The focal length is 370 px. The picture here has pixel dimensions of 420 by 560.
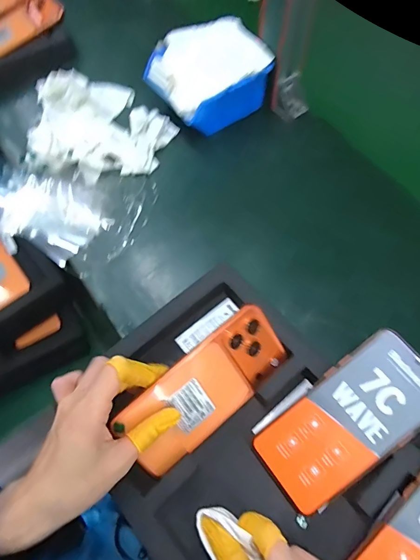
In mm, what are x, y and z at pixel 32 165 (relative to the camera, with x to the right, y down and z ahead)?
(-227, -147, 476)

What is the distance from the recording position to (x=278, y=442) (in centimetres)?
32.1

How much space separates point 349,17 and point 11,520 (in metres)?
0.904

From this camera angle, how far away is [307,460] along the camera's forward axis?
31.5cm

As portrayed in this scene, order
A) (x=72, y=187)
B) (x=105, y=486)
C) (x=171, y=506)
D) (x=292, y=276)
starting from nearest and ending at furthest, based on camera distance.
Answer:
1. (x=105, y=486)
2. (x=171, y=506)
3. (x=292, y=276)
4. (x=72, y=187)

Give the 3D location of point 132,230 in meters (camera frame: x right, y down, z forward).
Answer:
(-0.094, -0.060, 0.447)

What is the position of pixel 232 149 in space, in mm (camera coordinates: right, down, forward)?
(31, -180, 510)

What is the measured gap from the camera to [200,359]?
0.325m

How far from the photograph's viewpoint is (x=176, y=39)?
489 millimetres

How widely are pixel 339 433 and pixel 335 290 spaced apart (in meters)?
0.151

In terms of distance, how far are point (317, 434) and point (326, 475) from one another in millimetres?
32

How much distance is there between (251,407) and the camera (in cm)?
34.7

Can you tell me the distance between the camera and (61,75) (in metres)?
0.527

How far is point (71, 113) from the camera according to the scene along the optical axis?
509mm

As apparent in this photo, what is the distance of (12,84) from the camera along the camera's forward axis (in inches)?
22.09

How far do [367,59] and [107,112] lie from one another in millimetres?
548

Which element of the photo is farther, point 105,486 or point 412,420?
point 412,420

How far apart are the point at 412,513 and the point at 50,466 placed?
274 millimetres

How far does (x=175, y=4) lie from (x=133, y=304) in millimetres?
572

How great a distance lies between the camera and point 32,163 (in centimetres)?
47.7

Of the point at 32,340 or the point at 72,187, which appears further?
the point at 32,340

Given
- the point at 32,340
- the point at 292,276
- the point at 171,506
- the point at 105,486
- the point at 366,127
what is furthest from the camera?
the point at 366,127

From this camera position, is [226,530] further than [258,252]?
No
